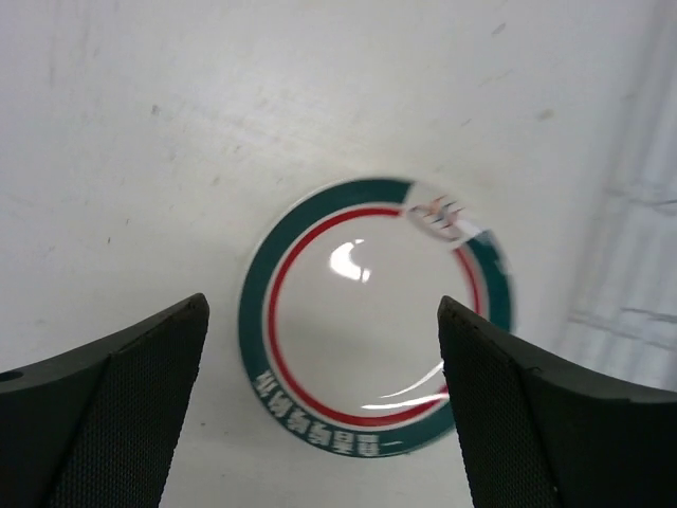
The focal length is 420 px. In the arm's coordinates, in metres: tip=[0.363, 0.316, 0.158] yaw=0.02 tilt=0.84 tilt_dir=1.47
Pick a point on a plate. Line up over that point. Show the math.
Plate: pixel (376, 318)
Going straight down, the gripper lands at: (301, 271)
Offset right in the picture ≈ 0.055 m
Offset up in the picture ≈ -0.034 m
Picture right, in the arm's axes = (cos(yaw), sin(yaw)) = (cos(0.02), sin(0.02)) = (1.000, 0.020)
Picture up, in the arm's axes = (-sin(yaw), cos(yaw)) = (-0.020, 1.000)
Move = offset right × picture right + offset up × picture up = 0.055 × (1.000, 0.020) + (-0.034) × (-0.020, 1.000) = (0.056, -0.033) m
Target = tip + move = (0.363, 0.316) + (0.056, -0.033) = (0.419, 0.283) m
Length of the move = √(0.056² + (-0.033)²) = 0.065 m
Lined up before moving (within 0.02 m)? 0.065 ≥ 0.02, so no
